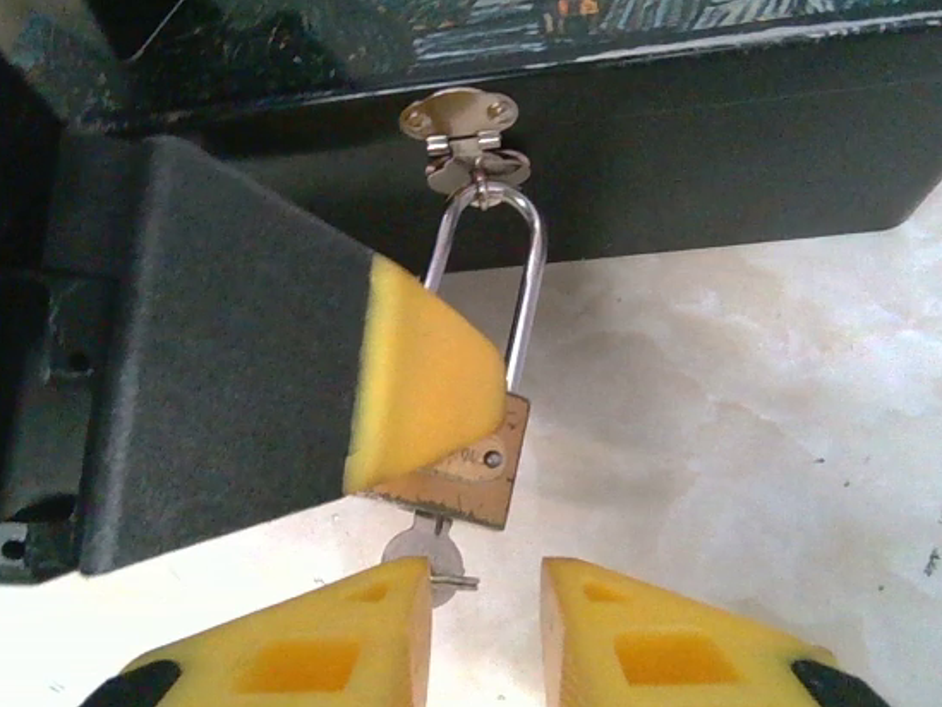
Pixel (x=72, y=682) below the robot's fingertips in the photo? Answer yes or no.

Yes.

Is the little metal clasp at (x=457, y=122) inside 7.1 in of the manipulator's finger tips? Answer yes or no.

Yes.

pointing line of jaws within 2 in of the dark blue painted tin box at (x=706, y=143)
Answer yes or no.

No.

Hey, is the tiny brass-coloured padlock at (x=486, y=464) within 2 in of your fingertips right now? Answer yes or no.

Yes.

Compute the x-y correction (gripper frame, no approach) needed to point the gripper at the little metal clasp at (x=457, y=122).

0.2 in to the left, then 2.1 in up.

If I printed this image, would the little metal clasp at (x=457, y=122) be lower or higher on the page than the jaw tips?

Higher.

